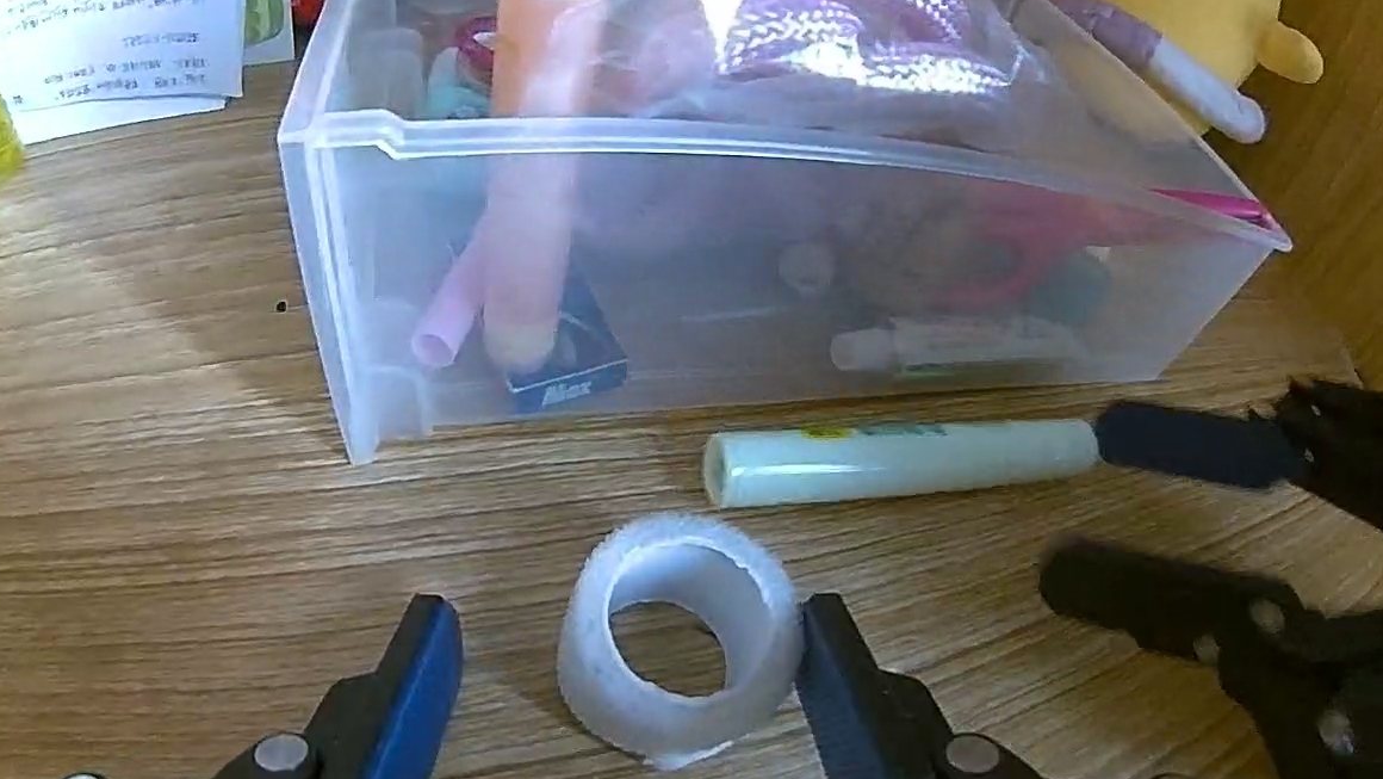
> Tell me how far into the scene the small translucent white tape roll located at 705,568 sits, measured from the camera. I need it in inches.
approx. 5 in
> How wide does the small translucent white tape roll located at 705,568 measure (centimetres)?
approx. 4 cm
